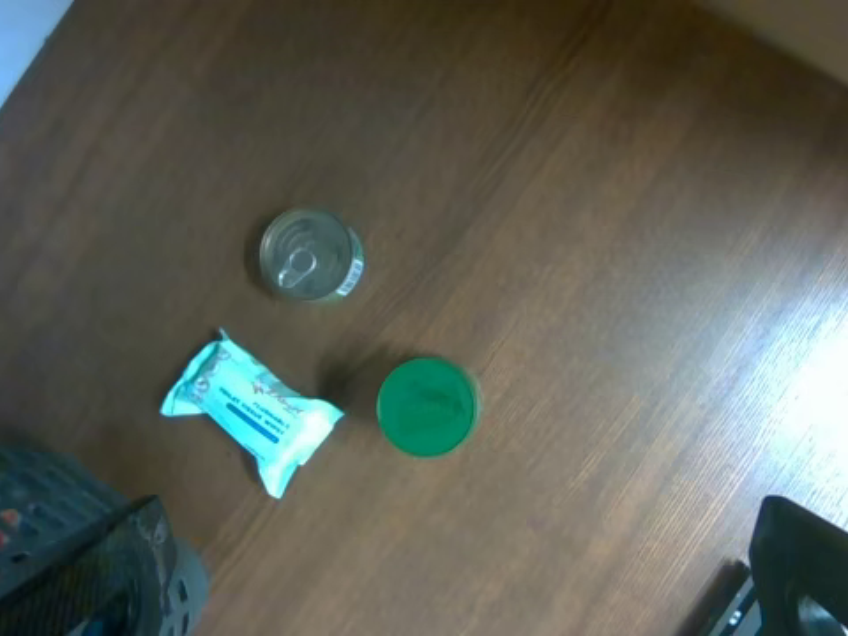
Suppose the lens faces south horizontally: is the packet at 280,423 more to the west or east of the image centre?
east
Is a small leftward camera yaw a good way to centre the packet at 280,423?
yes
